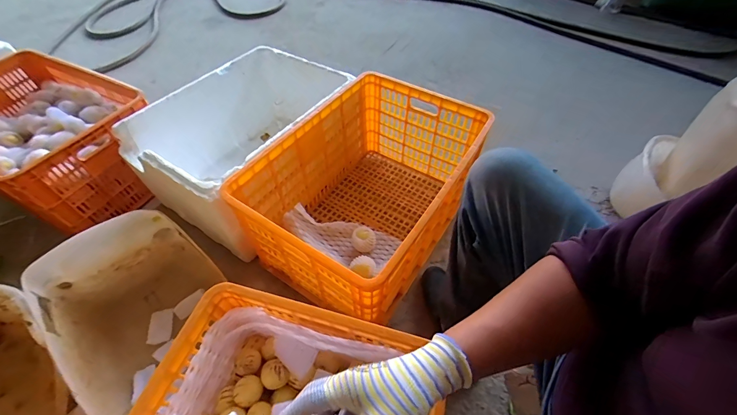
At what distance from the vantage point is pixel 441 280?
855 millimetres

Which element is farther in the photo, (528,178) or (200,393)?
(200,393)

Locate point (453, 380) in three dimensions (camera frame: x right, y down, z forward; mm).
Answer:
(78, 159, 297)

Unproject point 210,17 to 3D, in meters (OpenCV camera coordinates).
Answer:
(-0.942, -1.129, 1.933)

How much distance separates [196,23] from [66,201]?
150.6 centimetres

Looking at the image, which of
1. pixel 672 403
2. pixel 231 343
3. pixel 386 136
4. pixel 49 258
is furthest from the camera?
pixel 386 136

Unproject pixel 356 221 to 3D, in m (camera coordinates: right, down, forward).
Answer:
(-0.036, 0.042, 1.007)

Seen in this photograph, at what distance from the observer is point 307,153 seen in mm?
884

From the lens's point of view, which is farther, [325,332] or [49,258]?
[49,258]

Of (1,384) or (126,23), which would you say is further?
(126,23)

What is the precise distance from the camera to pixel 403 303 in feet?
2.874

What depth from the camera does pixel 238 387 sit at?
0.584 meters

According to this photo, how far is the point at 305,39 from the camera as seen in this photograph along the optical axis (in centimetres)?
172.0

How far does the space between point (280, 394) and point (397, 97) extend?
31.23 inches

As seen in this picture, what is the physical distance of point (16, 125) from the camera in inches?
40.60

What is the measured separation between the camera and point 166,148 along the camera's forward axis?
99.9 cm

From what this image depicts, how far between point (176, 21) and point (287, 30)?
674mm

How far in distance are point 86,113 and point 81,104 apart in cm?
14.0

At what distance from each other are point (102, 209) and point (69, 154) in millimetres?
198

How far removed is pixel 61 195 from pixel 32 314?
0.330 m

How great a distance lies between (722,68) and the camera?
162.4cm

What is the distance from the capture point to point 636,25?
178.4cm

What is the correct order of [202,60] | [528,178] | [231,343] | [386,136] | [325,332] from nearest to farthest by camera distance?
[528,178]
[325,332]
[231,343]
[386,136]
[202,60]
